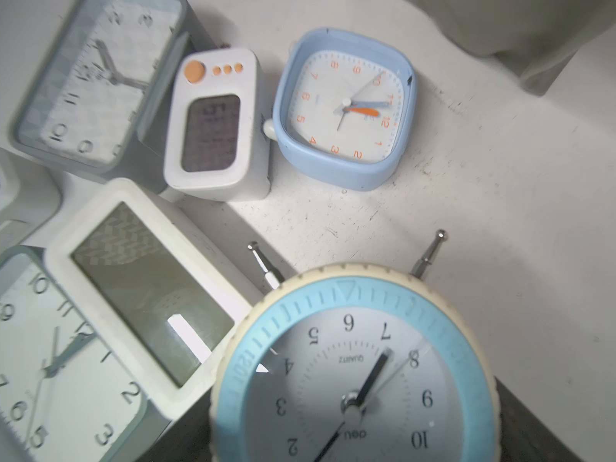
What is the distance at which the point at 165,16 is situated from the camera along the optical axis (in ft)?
0.69

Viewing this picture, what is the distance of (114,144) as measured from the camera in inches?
7.71

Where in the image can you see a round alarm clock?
(352, 379)

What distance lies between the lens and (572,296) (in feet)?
0.55

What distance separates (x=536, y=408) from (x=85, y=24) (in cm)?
41.3

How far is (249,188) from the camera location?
0.642 ft

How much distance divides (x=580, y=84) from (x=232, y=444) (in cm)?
32.9

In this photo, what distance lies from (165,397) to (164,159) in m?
0.15

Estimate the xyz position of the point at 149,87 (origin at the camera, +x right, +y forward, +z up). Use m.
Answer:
(-0.110, 0.193, 0.093)

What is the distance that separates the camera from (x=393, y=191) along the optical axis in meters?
0.20

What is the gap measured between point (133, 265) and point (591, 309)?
0.31 m

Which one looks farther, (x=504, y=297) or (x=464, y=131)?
(x=464, y=131)

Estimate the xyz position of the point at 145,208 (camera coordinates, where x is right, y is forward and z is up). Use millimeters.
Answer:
(-99, 170, 13)

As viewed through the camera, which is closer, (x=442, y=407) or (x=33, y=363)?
(x=442, y=407)

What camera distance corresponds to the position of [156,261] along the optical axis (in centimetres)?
16.3

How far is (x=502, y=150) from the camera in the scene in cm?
19.8

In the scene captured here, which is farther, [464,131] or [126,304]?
[464,131]

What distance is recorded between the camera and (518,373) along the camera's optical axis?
0.534ft
